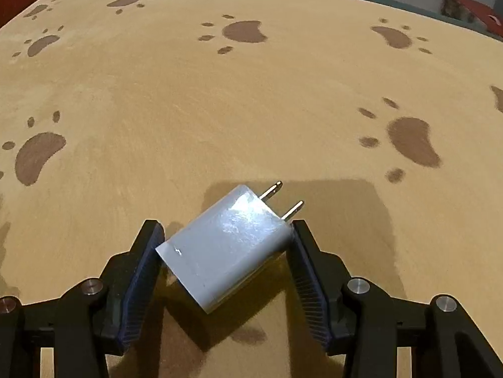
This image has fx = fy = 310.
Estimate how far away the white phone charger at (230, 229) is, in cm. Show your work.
Actual size ≈ 2.8 cm
Endpoints: (211, 206), (261, 265)
Size in pixels = √((261 - 211)² + (265 - 206)²) = 77 px
Depth = focal length · actual size / size in pixels = 310 · 2.8 / 77 = 11.3 cm
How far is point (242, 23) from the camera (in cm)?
26.7
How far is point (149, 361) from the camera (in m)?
0.10
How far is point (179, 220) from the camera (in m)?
0.14
